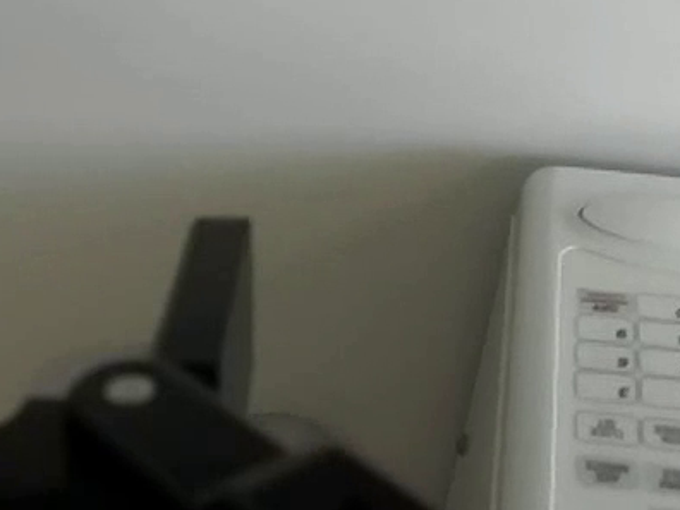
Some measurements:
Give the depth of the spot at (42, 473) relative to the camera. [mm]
114 mm.
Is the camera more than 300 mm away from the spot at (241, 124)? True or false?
True.
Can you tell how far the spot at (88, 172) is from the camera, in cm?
49.9 cm.
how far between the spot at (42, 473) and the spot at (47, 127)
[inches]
15.3 in.
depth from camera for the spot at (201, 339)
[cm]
12.9 cm.
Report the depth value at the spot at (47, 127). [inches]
19.1 in.
